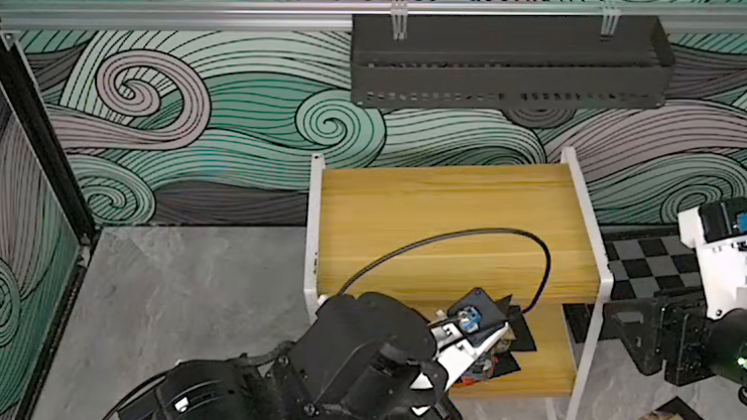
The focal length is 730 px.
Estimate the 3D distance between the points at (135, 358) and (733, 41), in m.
0.96
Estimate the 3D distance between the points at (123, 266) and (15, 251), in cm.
16.3
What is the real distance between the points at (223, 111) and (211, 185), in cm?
16.5
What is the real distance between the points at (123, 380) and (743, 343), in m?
0.82
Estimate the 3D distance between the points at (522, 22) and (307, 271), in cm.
49.9
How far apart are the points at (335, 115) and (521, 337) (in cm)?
47.1
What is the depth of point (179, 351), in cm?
108.0
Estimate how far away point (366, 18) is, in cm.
95.8
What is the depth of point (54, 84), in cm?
107.7
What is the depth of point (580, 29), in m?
0.97
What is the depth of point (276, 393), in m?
0.43
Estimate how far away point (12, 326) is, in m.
1.06
